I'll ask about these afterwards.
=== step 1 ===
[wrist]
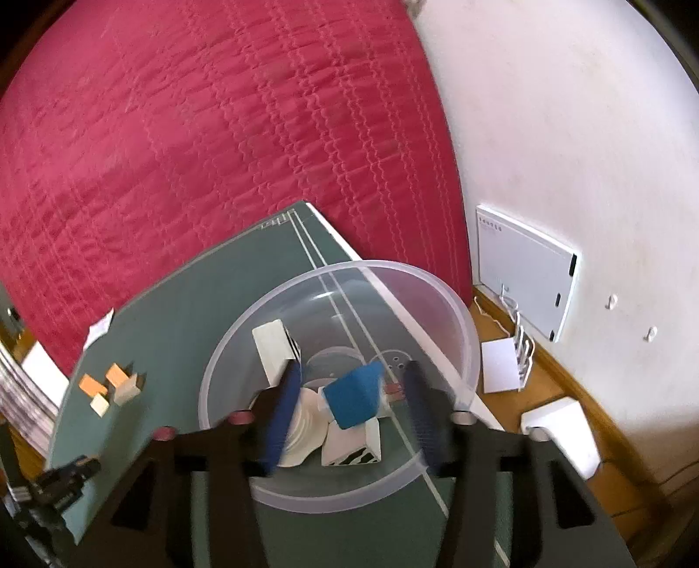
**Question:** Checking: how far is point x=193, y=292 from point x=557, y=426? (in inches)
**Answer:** Roughly 39.4 inches.

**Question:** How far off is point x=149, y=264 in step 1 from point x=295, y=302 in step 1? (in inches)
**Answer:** Approximately 23.3 inches.

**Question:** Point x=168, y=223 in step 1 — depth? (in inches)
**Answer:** Roughly 22.5 inches from the viewpoint.

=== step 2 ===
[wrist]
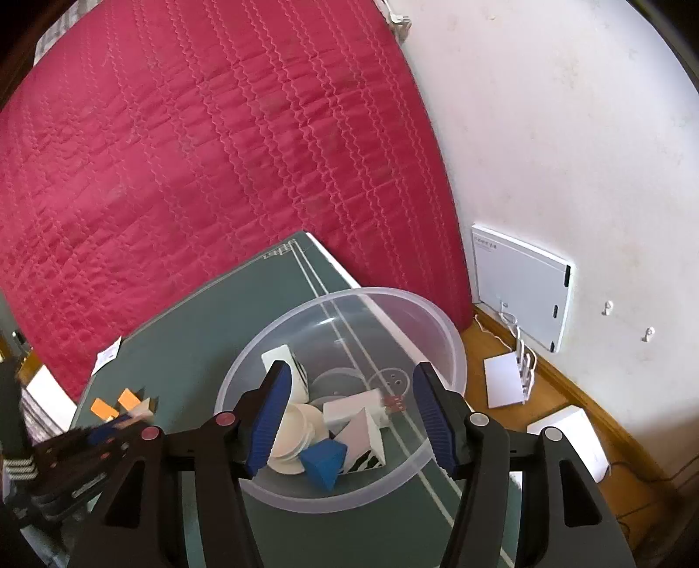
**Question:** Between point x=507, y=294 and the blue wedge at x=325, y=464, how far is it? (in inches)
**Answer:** Looks like 34.2 inches.

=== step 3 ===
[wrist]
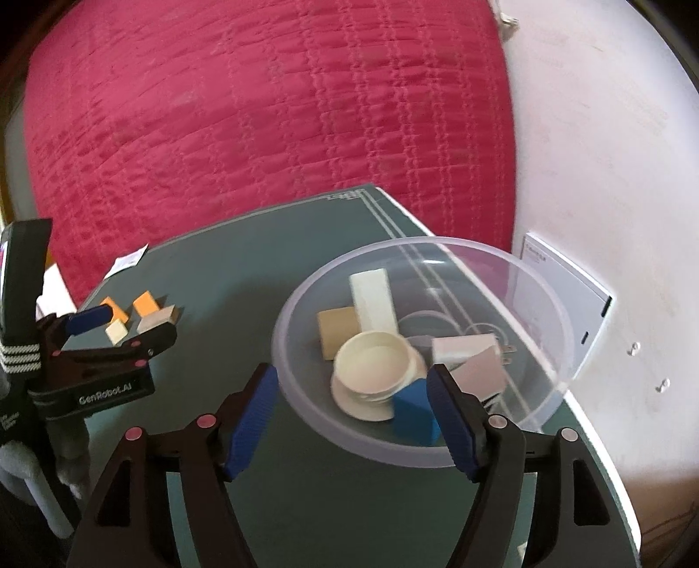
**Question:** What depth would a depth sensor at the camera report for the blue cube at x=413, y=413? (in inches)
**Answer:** Its depth is about 5.4 inches.

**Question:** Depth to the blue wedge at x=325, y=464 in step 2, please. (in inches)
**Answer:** Maybe 5.9 inches.

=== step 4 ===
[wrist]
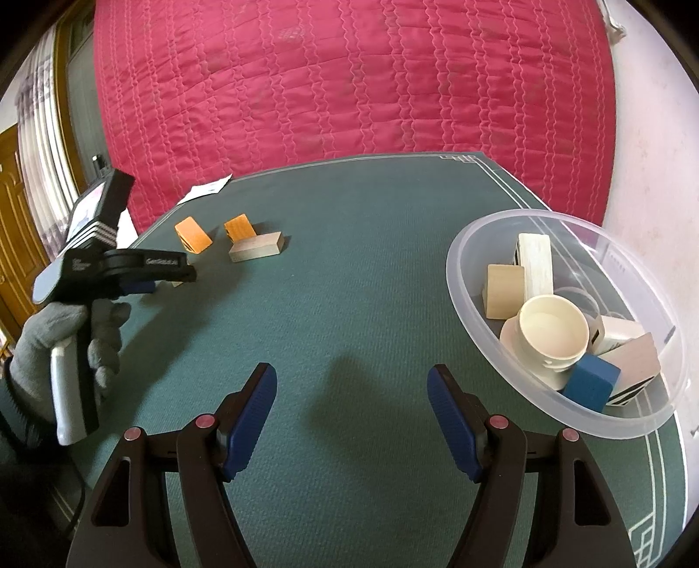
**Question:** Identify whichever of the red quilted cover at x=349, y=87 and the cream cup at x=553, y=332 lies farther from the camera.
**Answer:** The red quilted cover, by depth.

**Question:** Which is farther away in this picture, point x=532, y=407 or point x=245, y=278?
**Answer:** Point x=245, y=278 lies farther out.

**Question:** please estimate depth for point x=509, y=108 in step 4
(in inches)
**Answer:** It's 18.1 inches away.

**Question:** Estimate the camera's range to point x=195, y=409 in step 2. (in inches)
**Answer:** Point x=195, y=409 in step 2 sits about 10.9 inches away.

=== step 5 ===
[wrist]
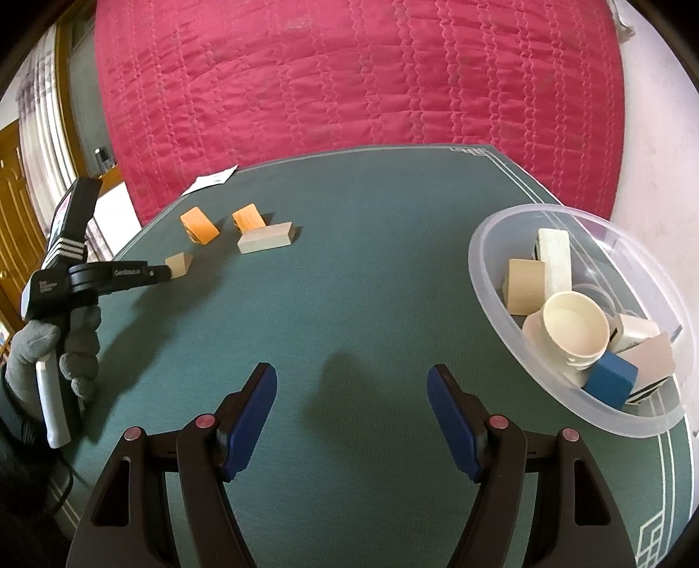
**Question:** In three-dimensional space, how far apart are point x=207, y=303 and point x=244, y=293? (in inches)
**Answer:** They're about 1.6 inches apart.

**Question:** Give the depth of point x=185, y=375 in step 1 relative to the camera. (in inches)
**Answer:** It's roughly 10.8 inches from the lens.

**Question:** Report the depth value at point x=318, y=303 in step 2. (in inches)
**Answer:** About 12.1 inches.

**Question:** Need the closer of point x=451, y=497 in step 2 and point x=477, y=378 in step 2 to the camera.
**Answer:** That's point x=451, y=497 in step 2.

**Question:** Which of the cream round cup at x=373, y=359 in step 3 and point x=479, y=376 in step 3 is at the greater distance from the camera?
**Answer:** The farther one is the cream round cup at x=373, y=359 in step 3.

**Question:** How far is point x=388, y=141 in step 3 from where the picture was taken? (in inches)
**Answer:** 24.2 inches or so.

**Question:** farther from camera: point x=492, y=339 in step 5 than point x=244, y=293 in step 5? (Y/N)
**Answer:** N

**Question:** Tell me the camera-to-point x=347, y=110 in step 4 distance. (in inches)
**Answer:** Estimated at 21.3 inches.

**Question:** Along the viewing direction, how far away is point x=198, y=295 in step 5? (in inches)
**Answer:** Roughly 9.5 inches.

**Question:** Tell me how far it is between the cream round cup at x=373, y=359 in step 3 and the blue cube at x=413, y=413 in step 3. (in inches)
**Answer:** About 1.9 inches, straight-line.

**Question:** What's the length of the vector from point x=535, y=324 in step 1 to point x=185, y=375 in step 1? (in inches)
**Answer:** Somewhere around 36.6 inches.

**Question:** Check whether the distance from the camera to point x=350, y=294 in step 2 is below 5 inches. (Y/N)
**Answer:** N

